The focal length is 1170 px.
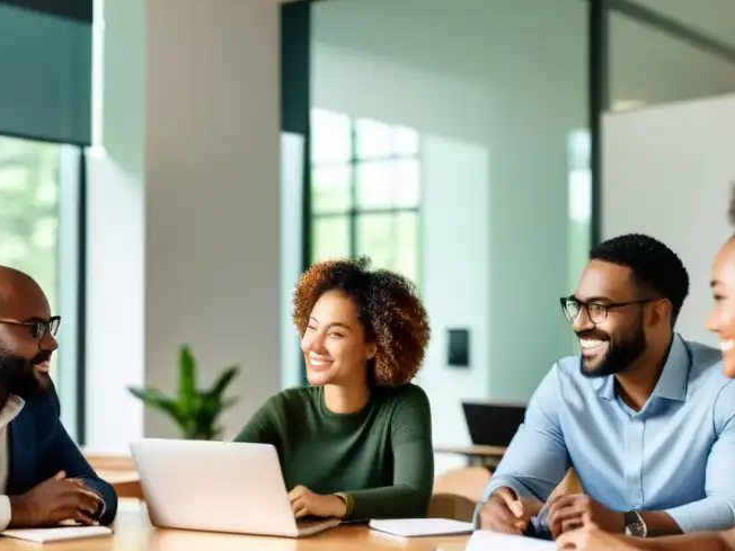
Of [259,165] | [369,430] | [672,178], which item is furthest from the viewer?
[259,165]

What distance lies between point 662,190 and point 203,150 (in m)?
2.56

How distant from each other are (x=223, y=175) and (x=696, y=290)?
2.75 metres

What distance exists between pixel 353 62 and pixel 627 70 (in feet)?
5.74

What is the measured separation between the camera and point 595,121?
233 inches

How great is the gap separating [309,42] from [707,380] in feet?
16.5

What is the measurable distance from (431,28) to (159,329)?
2.24 m

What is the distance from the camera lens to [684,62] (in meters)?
5.64

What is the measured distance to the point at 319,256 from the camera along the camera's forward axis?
712 cm

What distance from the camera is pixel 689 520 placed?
2.24 meters

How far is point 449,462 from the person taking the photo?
6429 mm

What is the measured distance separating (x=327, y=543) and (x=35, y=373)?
81 centimetres

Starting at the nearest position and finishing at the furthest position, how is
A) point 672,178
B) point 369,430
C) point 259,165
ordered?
point 369,430 → point 672,178 → point 259,165

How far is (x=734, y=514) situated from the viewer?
2.27 meters

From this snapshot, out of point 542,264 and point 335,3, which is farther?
point 335,3

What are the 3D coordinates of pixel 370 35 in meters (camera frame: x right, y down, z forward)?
(0.01, -1.39, 6.84)

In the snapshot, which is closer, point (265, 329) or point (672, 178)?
point (672, 178)

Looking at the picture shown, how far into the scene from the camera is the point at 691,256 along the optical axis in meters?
5.48

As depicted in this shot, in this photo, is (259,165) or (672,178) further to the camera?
(259,165)

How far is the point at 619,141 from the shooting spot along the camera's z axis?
5.79 meters

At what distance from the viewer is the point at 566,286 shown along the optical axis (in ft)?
19.4

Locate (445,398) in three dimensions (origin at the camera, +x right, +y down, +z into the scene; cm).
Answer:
(42, 65, 622)

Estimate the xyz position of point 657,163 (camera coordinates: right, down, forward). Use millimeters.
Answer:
(1373, -527, 5645)
